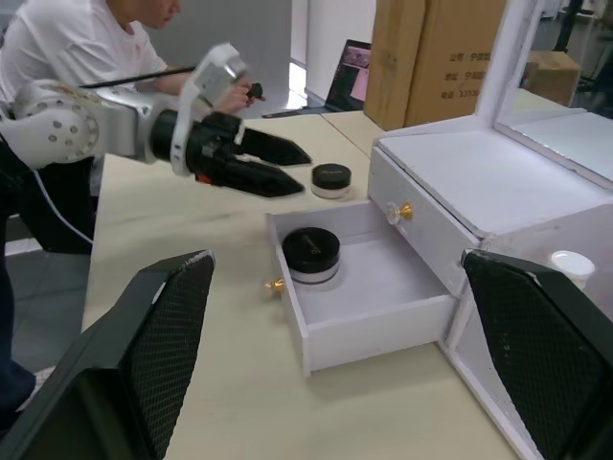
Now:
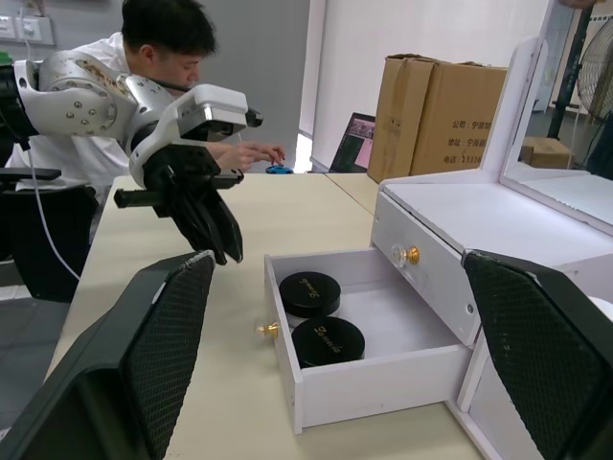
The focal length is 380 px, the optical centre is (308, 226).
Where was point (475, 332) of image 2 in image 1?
[463, 285]
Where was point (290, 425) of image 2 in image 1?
[299, 368]
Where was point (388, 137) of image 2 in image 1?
[384, 73]
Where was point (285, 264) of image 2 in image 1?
[287, 220]
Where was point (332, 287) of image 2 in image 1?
[332, 242]
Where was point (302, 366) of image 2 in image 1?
[307, 322]
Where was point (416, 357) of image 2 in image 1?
[409, 308]
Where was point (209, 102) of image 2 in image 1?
moved
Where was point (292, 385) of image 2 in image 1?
[300, 339]
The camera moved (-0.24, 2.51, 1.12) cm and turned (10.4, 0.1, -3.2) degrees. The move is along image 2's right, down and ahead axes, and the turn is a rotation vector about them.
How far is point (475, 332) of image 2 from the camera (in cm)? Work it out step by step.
Match in image 1: (463, 285)
Lens distortion: small
Corrected for the turn = (463, 285) rotated by (-10.4, -0.1, 3.2) degrees = (464, 368)
Parallax in y = 368 - 332 = 36 px
Pixels from centre = 368 - 226 = 142 px
Depth = (focal length * move down - pixels from centre * move ahead) / parallax = (380 * 2.51 - 142 * 1.12) / 36 = (953.8 - 159.04) / 36 = 794.76 / 36 = 22.1 cm
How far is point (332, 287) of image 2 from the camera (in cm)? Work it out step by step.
Match in image 1: (332, 242)
Lens distortion: small
Corrected for the turn = (332, 242) rotated by (-10.4, -0.1, 3.2) degrees = (329, 314)
Parallax in y = 314 - 287 = 27 px
Pixels from centre = 314 - 226 = 88 px
Depth = (focal length * move down - pixels from centre * move ahead) / parallax = (380 * 2.51 - 88 * 1.12) / 27 = (953.8 - 98.56) / 27 = 855.24 / 27 = 31.7 cm
